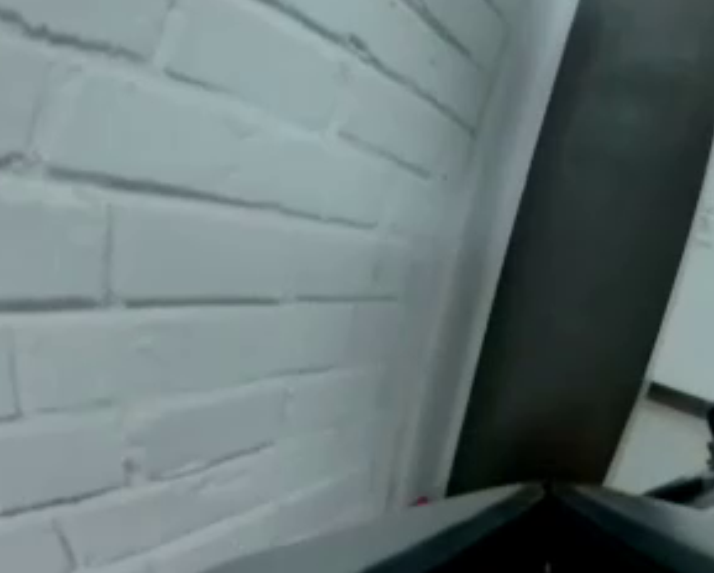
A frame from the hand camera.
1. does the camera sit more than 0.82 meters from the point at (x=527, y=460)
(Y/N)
N
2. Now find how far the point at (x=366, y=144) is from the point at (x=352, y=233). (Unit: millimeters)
71 millimeters
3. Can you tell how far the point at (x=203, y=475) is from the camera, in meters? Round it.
0.28 meters
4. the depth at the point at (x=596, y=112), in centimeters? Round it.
34 centimeters
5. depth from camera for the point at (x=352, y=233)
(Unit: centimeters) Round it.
31 centimeters
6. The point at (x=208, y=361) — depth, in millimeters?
264 millimeters
